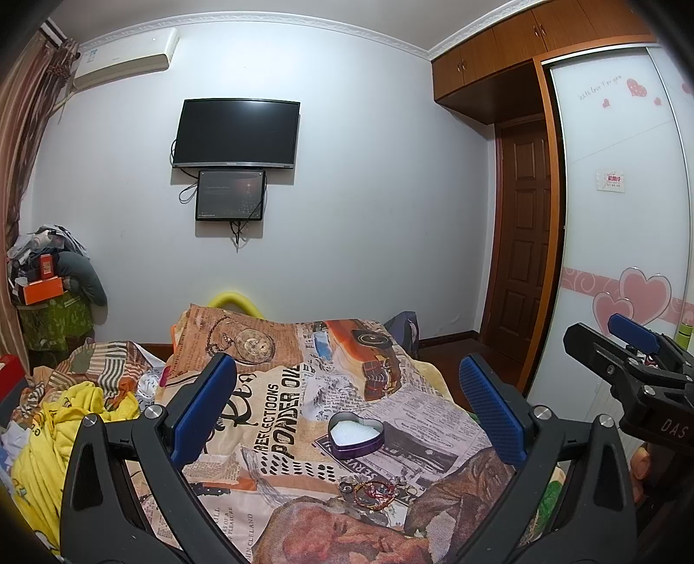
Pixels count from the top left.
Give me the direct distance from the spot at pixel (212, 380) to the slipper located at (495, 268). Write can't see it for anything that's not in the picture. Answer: can't see it
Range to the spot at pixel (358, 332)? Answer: 97.5 cm
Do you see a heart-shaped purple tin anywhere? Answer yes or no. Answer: yes
